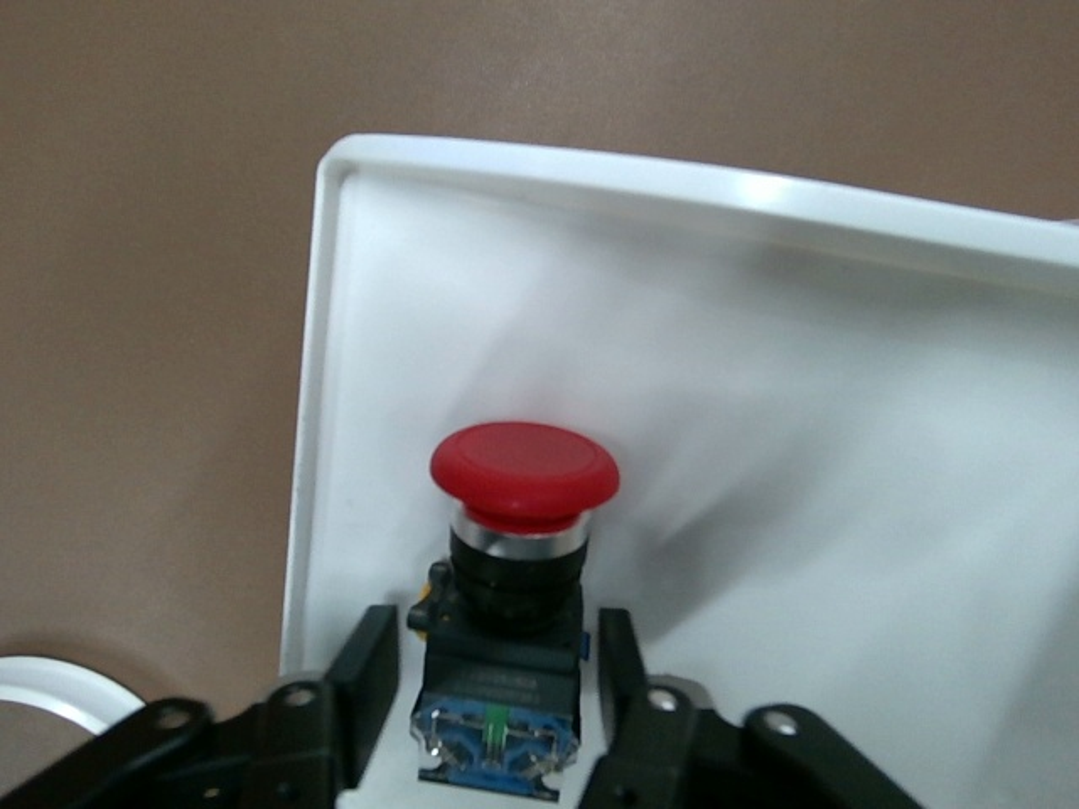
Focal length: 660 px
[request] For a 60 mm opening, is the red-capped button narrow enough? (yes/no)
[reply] Yes.
